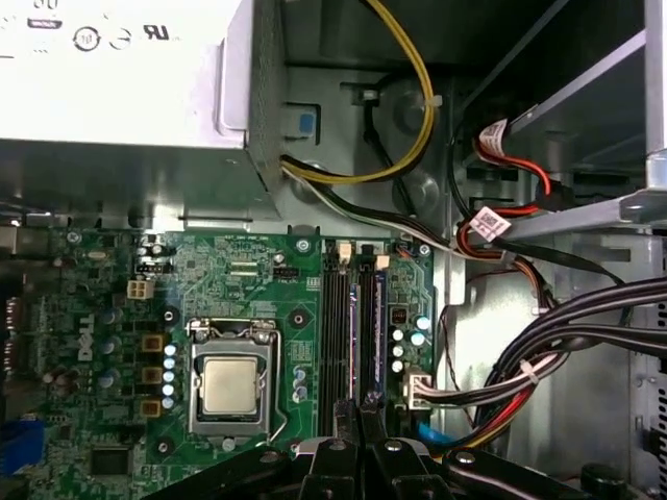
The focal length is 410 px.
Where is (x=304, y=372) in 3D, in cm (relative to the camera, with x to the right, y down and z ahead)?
(-1.6, 6.7, 23.8)

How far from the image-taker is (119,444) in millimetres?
233

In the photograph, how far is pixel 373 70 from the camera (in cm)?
26.1

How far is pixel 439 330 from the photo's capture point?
258 millimetres

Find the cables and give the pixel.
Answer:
[542,345]

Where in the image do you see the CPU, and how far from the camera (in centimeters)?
(231,384), 23.3 centimeters

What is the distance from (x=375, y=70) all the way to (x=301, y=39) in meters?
0.06

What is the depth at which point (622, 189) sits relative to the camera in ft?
0.86

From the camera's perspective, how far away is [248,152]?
0.11 meters

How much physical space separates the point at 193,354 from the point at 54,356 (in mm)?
80

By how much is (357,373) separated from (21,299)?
0.642 ft

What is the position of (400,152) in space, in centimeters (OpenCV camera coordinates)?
(4.4, -6.5, 26.2)

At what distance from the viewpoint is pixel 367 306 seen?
239mm

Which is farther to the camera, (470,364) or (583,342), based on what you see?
(470,364)

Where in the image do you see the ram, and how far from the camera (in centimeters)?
(354, 333), 23.8 centimeters

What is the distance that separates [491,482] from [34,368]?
24.7 cm

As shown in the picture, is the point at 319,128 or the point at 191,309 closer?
the point at 191,309

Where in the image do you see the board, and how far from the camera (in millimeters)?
(241,275), 242 millimeters

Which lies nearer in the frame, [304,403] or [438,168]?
[304,403]

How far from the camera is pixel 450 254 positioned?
10.00 inches

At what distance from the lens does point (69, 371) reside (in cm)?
23.3
